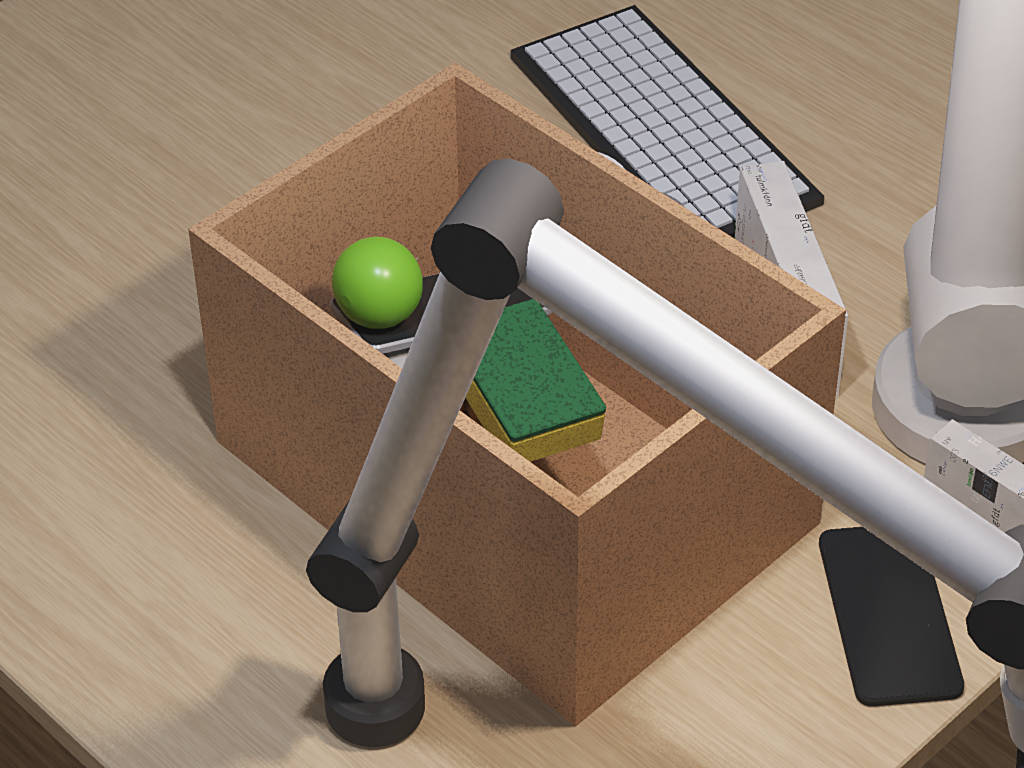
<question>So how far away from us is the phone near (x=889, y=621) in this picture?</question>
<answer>1.76 m</answer>
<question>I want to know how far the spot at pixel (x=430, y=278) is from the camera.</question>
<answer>1.85 m</answer>
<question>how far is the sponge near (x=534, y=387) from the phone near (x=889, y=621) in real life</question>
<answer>0.30 m</answer>
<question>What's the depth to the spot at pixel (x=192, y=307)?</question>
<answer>2.00 m</answer>
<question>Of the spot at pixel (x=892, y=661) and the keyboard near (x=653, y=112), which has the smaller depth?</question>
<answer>The spot at pixel (x=892, y=661)</answer>
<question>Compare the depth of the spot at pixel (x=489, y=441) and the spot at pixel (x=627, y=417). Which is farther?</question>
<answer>The spot at pixel (x=627, y=417)</answer>
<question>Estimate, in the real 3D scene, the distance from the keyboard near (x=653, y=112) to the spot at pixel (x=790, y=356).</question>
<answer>0.54 m</answer>
